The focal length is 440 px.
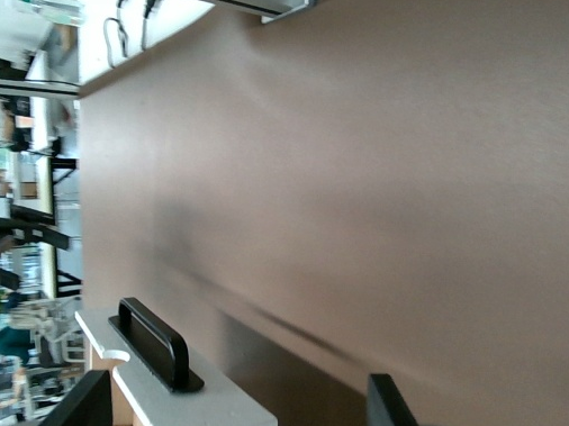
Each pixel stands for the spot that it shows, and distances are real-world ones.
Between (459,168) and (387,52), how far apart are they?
0.362ft

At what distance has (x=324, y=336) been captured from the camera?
1.353 feet

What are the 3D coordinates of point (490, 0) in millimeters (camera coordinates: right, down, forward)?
(125, -129, 269)

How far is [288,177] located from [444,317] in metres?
0.214

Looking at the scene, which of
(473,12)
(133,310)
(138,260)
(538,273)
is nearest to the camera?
(538,273)

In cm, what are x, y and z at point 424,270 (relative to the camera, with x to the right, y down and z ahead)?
(10.1, 4.2, 31.6)

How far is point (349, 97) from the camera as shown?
373 millimetres

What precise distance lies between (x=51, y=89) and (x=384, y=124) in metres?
1.328

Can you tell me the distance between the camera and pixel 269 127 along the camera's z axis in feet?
1.565

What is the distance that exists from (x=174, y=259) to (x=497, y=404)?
22.02 inches

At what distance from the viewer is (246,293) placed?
0.533 metres

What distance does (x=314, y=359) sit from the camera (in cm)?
42.7

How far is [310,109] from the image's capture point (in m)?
0.416

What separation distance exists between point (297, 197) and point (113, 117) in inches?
29.15

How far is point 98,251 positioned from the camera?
120.9cm

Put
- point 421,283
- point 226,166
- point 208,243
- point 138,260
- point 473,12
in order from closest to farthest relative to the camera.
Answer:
1. point 473,12
2. point 421,283
3. point 226,166
4. point 208,243
5. point 138,260

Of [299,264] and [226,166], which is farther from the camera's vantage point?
[226,166]

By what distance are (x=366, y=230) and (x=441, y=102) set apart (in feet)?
0.382

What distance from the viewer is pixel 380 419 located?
12.9 cm

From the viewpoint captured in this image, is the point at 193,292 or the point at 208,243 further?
the point at 193,292

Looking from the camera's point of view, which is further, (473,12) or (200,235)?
(200,235)

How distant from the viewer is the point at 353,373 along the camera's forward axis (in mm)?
382

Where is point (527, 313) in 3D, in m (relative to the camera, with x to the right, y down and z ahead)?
(0.144, 0.059, 0.258)
